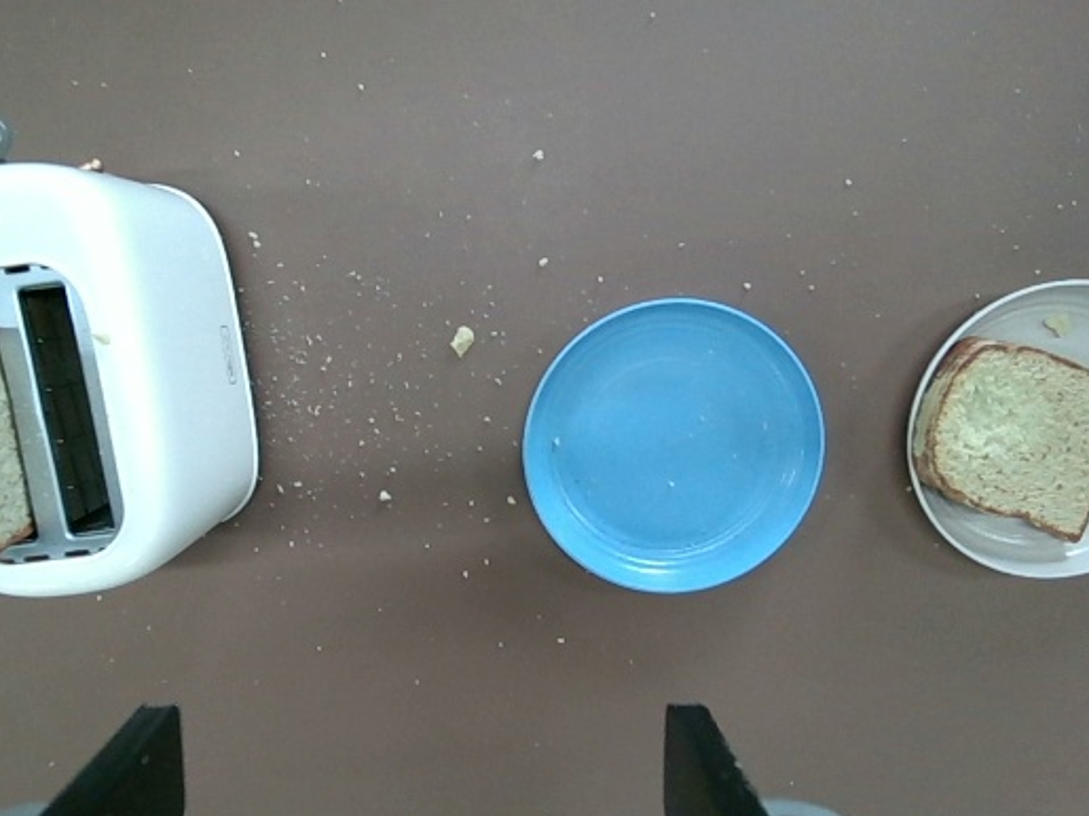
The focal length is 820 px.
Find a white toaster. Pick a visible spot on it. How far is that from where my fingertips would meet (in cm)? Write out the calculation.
Where the fingertips would meet: at (427, 722), depth ≈ 16.4 cm
White toaster: at (98, 275), depth ≈ 39.7 cm
Forward = object depth − fingertip depth = 39.7 − 16.4 = 23.3 cm
Right of the fingertips ≈ -17.5 cm
Down from the fingertips ≈ -12.9 cm
Total distance = √(forward² + right² + down²) = √(23.3² + (-17.5)² + (-12.9)²) = 31.9 cm
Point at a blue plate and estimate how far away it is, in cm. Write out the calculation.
Pixel: (675, 419)
Edge pixels: (525, 444), (823, 444)
Apparent span = 823 − 525 = 298 px
True span ≈ 19.6 cm
Depth = focal length × true span / apparent span = 820 × 19.6 / 298 = 53.9 cm
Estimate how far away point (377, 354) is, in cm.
56.0
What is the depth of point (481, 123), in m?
0.54
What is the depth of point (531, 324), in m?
0.55
